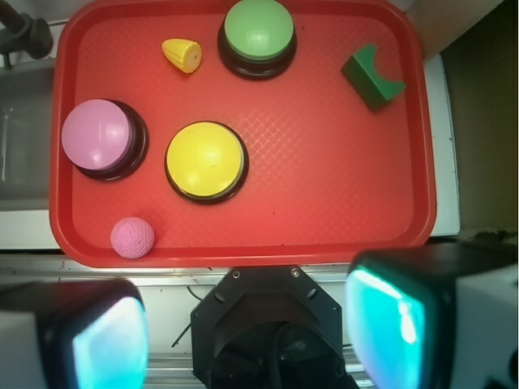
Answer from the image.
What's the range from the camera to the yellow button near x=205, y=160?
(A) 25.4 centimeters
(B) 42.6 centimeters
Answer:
A
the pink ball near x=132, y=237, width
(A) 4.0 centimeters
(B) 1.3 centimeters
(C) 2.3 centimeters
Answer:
A
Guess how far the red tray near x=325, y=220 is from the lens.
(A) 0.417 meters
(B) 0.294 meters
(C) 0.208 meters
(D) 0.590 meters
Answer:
B
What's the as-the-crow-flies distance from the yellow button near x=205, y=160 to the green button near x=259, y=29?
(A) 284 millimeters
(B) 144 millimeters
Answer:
B
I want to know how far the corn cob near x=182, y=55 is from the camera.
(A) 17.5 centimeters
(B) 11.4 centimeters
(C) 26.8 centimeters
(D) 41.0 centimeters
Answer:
C
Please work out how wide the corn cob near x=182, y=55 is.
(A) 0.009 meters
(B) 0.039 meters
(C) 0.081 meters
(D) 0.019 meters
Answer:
B
